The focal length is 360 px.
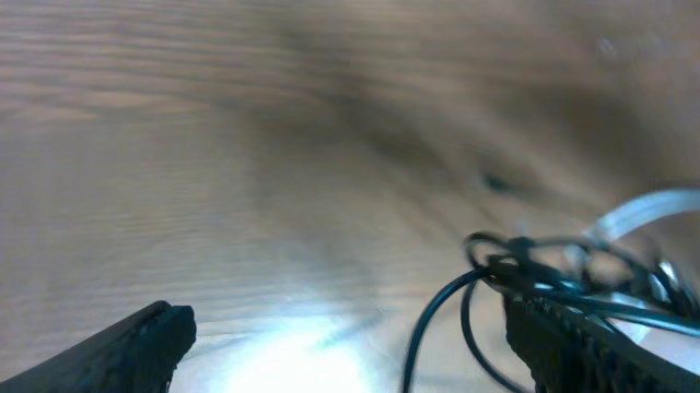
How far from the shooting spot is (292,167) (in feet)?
0.958

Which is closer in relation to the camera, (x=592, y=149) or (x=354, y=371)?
(x=354, y=371)

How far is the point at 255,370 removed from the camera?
0.266 m

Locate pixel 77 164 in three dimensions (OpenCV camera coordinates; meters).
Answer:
(-0.208, -0.024, 0.264)

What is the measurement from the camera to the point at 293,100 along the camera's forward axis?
0.300 metres

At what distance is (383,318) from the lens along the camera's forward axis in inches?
11.33

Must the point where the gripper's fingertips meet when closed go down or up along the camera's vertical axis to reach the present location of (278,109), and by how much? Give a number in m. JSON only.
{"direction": "up", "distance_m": 0.106}

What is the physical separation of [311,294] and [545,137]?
262 mm

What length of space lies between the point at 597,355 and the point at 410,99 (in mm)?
278

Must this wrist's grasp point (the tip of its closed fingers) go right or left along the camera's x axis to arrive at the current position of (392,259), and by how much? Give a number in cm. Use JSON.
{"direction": "right", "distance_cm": 3.3}

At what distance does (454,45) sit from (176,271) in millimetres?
312

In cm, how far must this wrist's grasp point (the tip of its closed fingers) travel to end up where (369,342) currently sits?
20.6

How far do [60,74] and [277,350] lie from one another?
0.271 metres

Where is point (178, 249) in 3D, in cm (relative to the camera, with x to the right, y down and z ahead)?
(-13.2, 4.0, 26.8)

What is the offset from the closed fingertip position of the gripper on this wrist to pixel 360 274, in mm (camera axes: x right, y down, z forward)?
(7, 30, 194)

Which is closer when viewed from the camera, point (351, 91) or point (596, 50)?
point (351, 91)

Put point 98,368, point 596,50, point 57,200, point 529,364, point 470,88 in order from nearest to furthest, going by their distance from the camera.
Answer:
point 98,368, point 529,364, point 57,200, point 470,88, point 596,50

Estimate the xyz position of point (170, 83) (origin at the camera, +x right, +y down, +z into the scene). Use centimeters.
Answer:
(-14.8, -9.1, 28.4)

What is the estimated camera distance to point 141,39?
11.22 inches

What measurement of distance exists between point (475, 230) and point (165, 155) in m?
0.264

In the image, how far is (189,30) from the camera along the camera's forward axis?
0.293 meters

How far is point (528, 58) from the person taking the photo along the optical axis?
1.140ft

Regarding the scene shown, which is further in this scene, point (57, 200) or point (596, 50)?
point (596, 50)

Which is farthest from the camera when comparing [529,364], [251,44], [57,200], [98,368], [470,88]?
[470,88]

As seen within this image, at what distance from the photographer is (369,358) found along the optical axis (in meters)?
0.282

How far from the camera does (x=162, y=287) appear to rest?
0.263 m

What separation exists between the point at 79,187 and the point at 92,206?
18 millimetres
